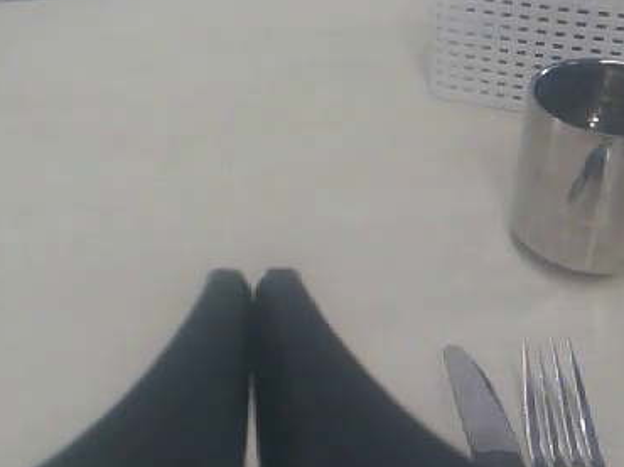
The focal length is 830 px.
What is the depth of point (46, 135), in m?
0.518
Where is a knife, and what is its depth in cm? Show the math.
Location: (484, 405)
Opposite edges: (462, 426), (505, 413)
Apparent size = √((505 - 462)² + (426 - 413)²) = 45 px
Physical size ≈ 1.8 cm
Distance = focal length × physical size / apparent size = 830 × 1.8 / 45 = 33.2 cm
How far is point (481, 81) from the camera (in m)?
0.506
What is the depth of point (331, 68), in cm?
57.2
